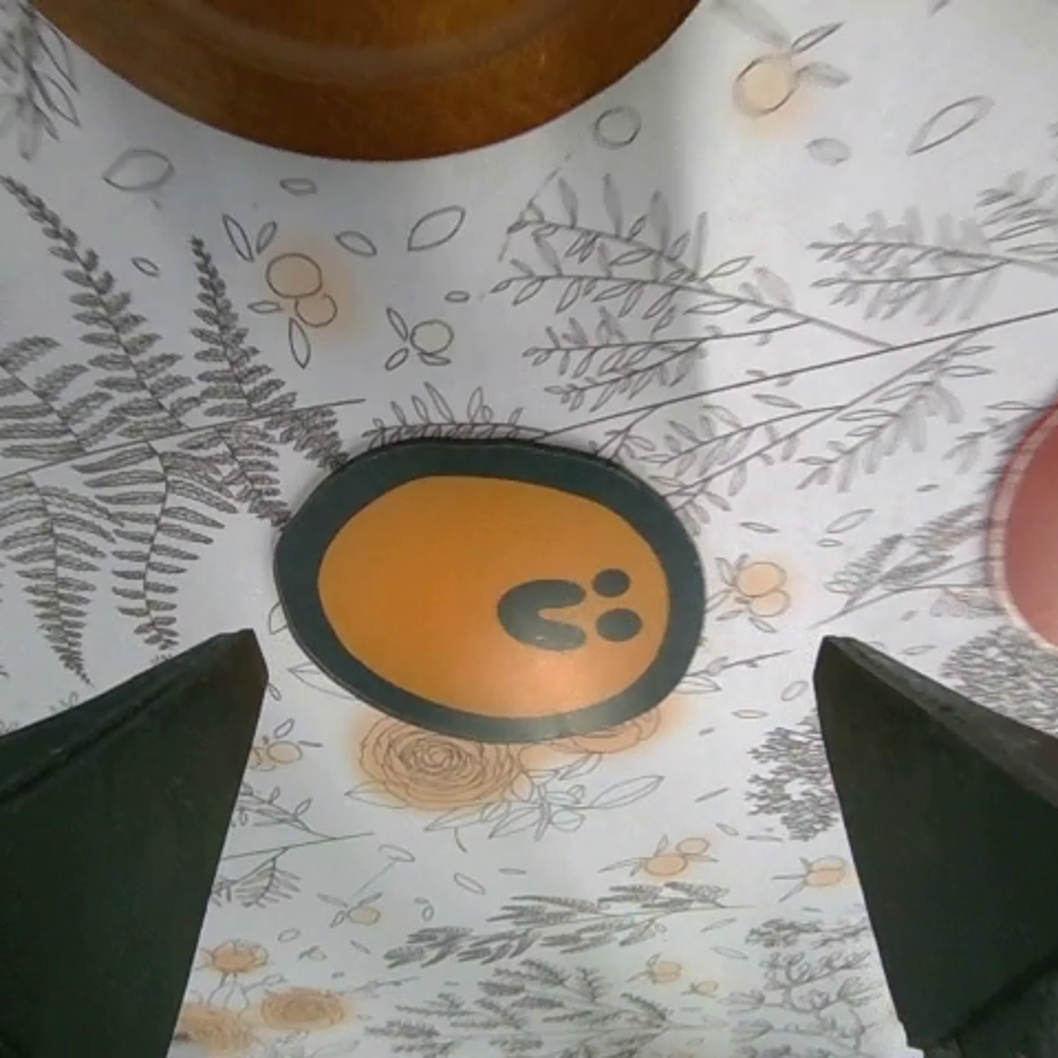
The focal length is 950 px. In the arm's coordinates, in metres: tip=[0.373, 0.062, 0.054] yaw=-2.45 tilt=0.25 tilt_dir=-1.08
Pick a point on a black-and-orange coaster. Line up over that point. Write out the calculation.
Black-and-orange coaster: at (483, 563)
Going straight down, the gripper lands at: (526, 508)
Offset right in the image: about -0.009 m
Offset up in the image: about -0.014 m
Image right, in the arm's axes = (cos(yaw), sin(yaw)) = (cos(-2.45), sin(-2.45)) = (-0.770, -0.638)
Image up, in the arm's axes = (-sin(yaw), cos(yaw)) = (0.638, -0.770)
Move = offset right * image right + offset up * image up = -0.009 * (-0.770, -0.638) + (-0.014) * (0.638, -0.770) = (-0.002, 0.017) m
Goal = tip + move = (0.373, 0.062) + (-0.002, 0.017) = (0.371, 0.079) m
Length of the move = sqrt((-0.002)^2 + 0.017^2) = 0.017 m
Already lined up (within 0.02 m)? 0.017 < 0.02, so yes
